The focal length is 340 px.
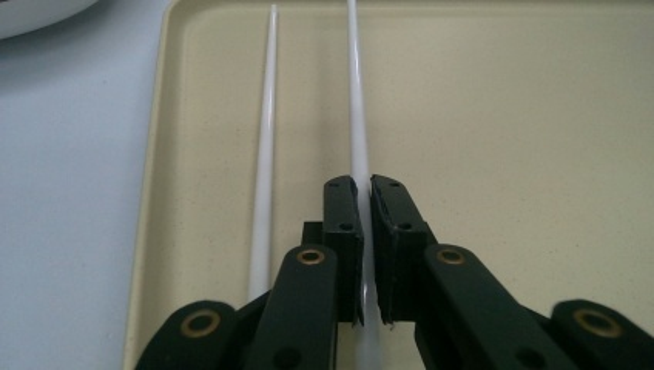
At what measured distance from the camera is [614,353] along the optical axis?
0.161 ft

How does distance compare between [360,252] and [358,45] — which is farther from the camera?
[358,45]

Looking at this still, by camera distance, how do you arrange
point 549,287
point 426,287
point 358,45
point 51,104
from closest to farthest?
point 426,287, point 549,287, point 51,104, point 358,45

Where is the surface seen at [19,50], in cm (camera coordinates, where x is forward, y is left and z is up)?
(15.9, 14.7, 6.4)

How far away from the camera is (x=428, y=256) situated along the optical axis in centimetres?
7.1

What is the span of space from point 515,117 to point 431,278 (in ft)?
0.45

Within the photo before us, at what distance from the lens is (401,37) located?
0.20m

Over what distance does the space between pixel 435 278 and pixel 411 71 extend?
141 millimetres

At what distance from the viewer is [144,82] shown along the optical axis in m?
0.16

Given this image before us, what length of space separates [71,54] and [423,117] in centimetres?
17.3

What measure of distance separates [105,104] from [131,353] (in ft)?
0.36

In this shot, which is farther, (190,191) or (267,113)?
(267,113)

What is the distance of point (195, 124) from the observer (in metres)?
0.14

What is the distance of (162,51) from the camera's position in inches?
5.94

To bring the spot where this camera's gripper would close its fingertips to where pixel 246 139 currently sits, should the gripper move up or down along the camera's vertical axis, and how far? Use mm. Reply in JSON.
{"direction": "up", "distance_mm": 27}

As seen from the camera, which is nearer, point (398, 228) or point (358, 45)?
point (398, 228)

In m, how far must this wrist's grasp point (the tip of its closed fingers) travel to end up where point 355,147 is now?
0.03

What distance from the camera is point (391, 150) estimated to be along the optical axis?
0.15 metres

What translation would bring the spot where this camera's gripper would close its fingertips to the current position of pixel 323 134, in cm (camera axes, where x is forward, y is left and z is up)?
(3.3, 1.1, 2.9)

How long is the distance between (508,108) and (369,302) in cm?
13.8

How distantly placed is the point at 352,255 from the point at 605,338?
4.6 centimetres

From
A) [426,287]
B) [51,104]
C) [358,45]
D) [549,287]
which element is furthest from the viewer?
[358,45]

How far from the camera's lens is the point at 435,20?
212 mm

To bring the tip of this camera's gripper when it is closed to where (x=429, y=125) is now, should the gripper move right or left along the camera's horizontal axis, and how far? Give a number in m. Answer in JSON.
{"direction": "right", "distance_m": 0.039}

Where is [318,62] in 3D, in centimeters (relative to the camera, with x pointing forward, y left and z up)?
(17.4, 0.5, 6.4)

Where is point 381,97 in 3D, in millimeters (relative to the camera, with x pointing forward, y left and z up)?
(165, -27, 43)

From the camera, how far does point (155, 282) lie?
0.10 meters
